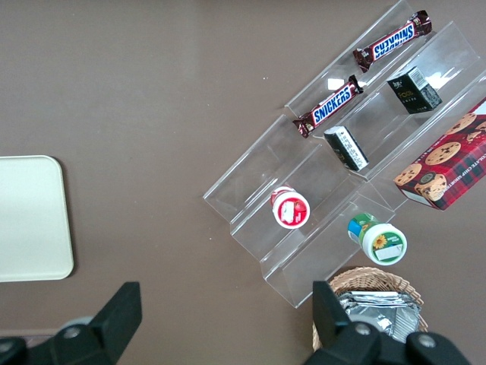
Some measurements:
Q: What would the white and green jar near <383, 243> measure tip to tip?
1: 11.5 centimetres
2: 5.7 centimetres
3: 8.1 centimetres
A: 3: 8.1 centimetres
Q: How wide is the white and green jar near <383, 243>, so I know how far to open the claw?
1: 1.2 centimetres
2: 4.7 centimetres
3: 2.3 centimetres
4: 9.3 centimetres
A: 2: 4.7 centimetres
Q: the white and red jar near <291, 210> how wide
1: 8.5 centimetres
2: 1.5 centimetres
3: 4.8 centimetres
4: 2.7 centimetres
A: 3: 4.8 centimetres
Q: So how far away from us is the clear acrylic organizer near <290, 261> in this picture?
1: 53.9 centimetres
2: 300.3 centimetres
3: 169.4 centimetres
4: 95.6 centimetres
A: 1: 53.9 centimetres
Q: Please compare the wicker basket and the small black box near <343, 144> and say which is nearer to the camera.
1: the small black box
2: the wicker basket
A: 1: the small black box
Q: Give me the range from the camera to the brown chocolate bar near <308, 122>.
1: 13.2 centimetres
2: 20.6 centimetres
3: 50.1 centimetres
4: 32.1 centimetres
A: 3: 50.1 centimetres
